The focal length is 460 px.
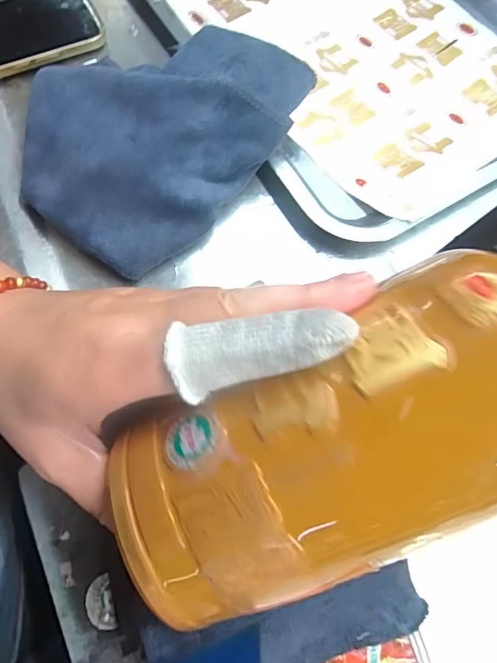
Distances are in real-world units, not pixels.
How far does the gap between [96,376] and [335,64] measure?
32.6cm

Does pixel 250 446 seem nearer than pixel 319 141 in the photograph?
Yes

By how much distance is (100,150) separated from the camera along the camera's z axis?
26.3 centimetres

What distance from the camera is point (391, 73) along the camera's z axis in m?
0.35

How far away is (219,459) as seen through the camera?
156mm

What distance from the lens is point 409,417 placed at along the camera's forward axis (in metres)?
0.14

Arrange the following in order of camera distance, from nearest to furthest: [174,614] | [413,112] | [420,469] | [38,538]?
[420,469] → [174,614] → [38,538] → [413,112]

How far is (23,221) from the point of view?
0.28 meters

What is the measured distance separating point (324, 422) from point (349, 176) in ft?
0.74

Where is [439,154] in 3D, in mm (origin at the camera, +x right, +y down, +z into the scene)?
(138, -133, 334)

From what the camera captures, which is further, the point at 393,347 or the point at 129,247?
the point at 129,247

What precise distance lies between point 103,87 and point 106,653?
0.30 meters

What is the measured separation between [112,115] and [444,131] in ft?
0.81

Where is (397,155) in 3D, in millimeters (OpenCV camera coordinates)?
(107, -132, 329)

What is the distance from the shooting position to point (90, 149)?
0.26m

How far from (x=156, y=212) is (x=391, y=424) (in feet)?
0.63

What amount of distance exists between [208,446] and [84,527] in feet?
0.40

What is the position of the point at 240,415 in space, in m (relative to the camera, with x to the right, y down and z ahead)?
(-0.004, 0.026, 0.160)

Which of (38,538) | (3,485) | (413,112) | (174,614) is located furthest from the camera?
(413,112)

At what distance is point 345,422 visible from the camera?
0.484 ft

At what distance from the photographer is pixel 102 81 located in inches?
10.17

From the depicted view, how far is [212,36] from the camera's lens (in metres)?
0.28

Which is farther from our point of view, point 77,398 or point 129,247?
point 129,247
